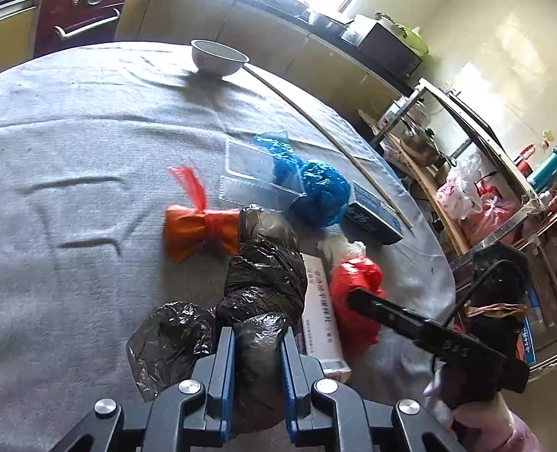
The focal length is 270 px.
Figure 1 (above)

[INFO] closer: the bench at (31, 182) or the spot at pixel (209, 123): The bench at (31, 182).
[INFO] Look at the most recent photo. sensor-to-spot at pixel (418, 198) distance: 112.0 centimeters.
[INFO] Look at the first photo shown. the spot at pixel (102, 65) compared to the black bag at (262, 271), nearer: The black bag at (262, 271).
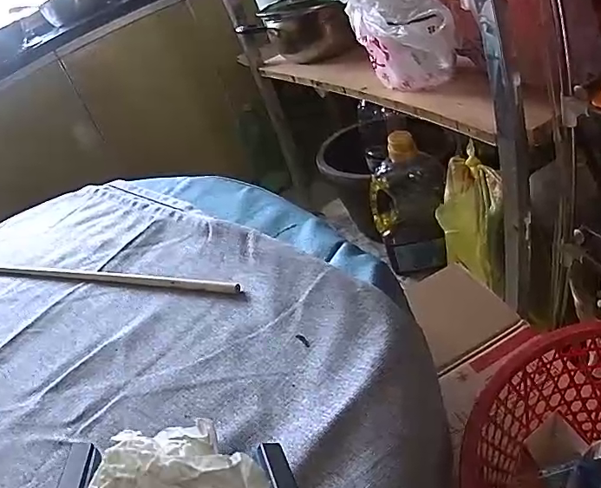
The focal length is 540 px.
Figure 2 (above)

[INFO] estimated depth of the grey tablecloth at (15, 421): 36.8 centimeters.
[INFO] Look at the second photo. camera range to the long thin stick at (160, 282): 46.6 centimeters.
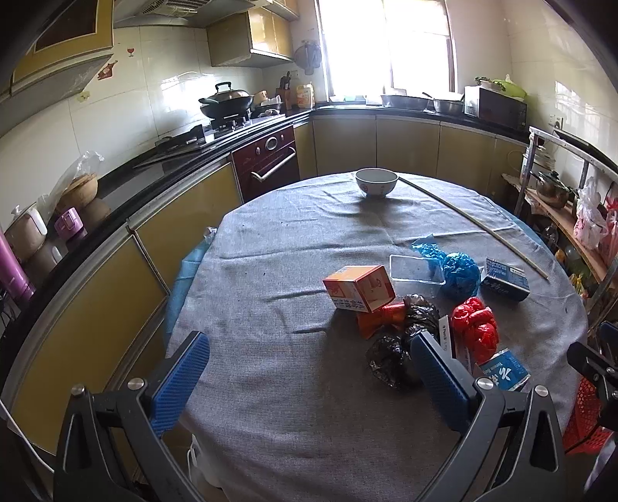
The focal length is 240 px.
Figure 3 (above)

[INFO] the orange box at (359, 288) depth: 26.5 centimeters.
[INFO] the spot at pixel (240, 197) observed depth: 74.2 centimeters.
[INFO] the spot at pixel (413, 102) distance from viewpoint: 117.4 centimeters.
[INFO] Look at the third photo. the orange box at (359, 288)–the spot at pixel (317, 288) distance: 9.7 centimeters.
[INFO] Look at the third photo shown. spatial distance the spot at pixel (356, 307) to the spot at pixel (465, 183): 152.9 centimeters.
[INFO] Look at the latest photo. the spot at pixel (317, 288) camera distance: 35.0 centimeters.
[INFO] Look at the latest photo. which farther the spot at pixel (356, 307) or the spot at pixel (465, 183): The spot at pixel (465, 183).
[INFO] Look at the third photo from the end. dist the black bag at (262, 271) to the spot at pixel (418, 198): 117.8 centimeters.
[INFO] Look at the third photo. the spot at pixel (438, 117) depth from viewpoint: 110.0 centimeters.
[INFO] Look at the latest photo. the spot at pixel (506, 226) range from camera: 42.3 centimeters.
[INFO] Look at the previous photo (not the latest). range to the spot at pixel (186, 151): 165.6 centimeters.
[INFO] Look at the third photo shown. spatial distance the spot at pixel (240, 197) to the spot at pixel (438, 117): 129.4 centimeters.
